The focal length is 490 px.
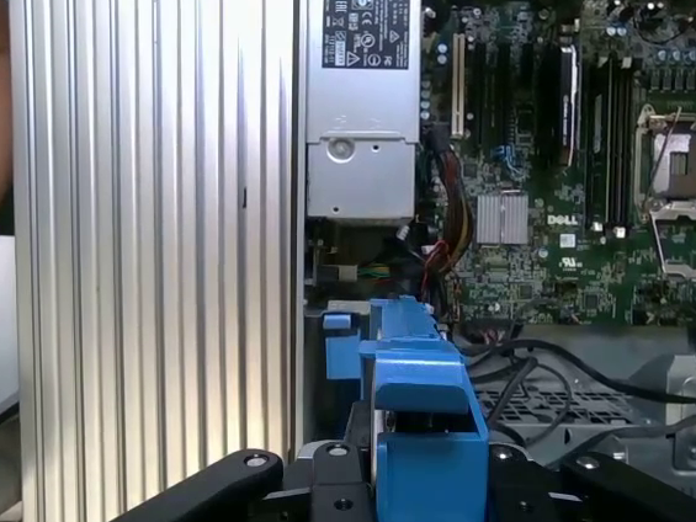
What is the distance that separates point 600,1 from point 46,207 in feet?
1.72

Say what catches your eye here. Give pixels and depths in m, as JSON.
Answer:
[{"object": "blue caddy", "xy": [426, 437], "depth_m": 0.097}]

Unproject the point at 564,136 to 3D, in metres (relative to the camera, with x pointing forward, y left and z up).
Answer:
(0.356, -0.161, 0.093)

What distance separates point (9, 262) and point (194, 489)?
23.16 inches

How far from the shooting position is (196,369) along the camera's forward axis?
0.45 metres

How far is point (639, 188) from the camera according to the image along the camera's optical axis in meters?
0.42

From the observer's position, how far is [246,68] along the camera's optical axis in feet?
1.48

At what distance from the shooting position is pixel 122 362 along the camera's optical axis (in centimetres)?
45.3

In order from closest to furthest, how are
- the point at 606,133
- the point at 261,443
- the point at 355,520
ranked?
1. the point at 355,520
2. the point at 606,133
3. the point at 261,443

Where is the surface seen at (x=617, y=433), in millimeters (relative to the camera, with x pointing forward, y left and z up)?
(315, -180, -116)

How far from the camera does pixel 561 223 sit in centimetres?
42.5

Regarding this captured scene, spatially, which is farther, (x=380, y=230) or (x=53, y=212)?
(x=53, y=212)

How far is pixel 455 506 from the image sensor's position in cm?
9.4

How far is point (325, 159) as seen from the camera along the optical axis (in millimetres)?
288

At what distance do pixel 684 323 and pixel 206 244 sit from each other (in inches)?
17.19

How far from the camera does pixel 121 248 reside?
45.1cm

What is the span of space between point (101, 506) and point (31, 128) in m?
0.35

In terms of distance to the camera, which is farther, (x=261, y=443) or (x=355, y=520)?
(x=261, y=443)
